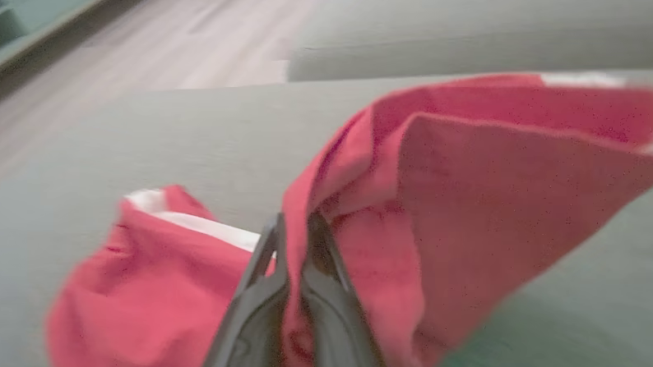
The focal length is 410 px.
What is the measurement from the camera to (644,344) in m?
0.167

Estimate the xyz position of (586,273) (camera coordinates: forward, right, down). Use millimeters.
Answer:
(193, 119, 42)

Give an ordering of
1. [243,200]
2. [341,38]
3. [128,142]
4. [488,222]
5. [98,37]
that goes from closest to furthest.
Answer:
[488,222]
[243,200]
[128,142]
[341,38]
[98,37]

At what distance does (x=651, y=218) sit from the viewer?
207 mm

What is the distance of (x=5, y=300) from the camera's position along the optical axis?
0.912ft

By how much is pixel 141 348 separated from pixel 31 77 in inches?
92.32

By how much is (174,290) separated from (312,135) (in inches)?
7.03

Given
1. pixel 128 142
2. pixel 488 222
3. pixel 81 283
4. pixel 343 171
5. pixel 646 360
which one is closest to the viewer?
pixel 343 171

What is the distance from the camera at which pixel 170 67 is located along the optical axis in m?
1.555

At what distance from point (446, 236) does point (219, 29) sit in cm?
183.3

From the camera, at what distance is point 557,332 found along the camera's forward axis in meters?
0.178

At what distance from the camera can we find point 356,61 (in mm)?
548

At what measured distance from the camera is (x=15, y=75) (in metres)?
2.045

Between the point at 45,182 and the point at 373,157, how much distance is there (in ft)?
1.372

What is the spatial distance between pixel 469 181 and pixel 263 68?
1316mm

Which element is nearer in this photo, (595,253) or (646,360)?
(646,360)

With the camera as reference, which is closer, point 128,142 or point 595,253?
point 595,253

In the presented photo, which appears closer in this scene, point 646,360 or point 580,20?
point 646,360

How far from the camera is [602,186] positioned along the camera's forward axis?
0.113m

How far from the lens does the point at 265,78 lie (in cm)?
129.2

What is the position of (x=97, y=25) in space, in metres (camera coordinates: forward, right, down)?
(2.333, -1.379, -0.955)

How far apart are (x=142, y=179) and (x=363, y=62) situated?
33.0 centimetres

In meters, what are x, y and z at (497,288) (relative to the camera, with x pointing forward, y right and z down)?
(0.148, 0.060, 0.038)
